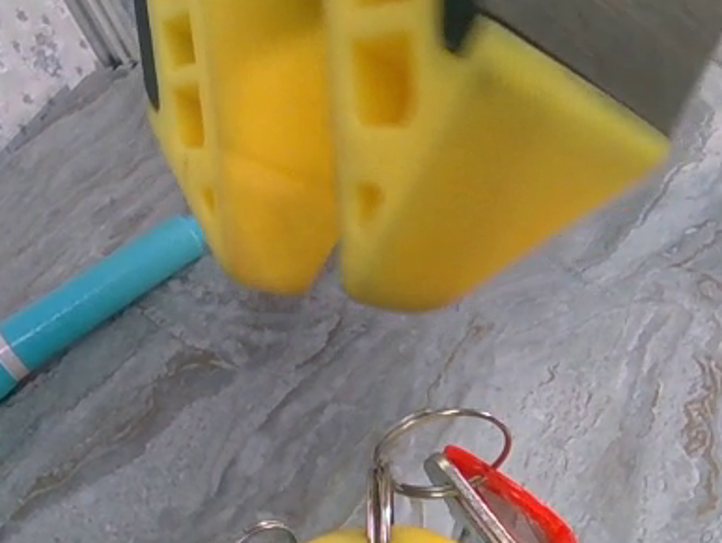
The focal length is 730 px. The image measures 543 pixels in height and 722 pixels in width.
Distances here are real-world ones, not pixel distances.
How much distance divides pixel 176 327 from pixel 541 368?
22.5 centimetres

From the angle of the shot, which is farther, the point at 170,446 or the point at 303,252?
the point at 170,446

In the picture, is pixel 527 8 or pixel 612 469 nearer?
pixel 527 8

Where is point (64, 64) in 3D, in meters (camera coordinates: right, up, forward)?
(-0.333, 0.232, 0.828)

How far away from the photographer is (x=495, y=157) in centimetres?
7.6

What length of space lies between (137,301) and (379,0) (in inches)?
16.82

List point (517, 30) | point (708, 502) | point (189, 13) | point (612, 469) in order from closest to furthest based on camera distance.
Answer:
1. point (517, 30)
2. point (189, 13)
3. point (708, 502)
4. point (612, 469)

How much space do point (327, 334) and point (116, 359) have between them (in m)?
0.137

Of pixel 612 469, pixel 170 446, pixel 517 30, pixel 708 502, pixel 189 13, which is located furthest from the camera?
pixel 170 446

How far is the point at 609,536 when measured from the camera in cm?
27.7

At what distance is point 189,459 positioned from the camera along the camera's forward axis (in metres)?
0.368

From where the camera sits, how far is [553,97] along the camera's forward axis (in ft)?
0.237

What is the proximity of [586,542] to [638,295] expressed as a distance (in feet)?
0.433

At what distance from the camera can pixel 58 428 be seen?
0.415m

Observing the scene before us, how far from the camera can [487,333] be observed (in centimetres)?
37.0

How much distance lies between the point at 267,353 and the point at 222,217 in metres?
0.301

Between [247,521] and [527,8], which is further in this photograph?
[247,521]

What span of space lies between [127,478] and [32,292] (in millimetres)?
214

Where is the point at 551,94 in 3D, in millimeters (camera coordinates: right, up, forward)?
(19, 17, 72)

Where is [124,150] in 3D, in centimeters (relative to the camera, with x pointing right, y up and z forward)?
(-20.9, 10.6, 64.8)

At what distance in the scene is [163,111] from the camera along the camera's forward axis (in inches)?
4.84

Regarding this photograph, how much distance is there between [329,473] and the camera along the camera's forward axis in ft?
1.109

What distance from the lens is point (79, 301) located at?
17.75 inches
